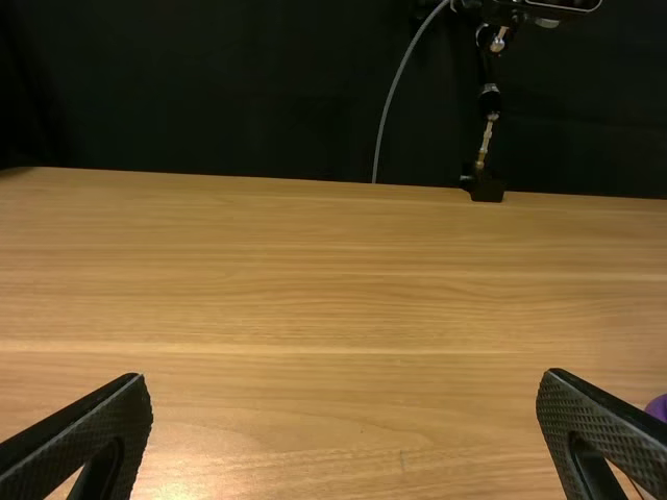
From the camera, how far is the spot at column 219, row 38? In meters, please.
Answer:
0.578 m
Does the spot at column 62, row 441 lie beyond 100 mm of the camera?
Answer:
No
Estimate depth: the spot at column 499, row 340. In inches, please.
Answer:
13.2 in
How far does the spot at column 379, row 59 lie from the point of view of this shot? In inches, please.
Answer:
23.9 in
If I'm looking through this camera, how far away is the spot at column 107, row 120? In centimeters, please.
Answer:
62.2 cm
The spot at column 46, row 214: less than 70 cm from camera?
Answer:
Yes
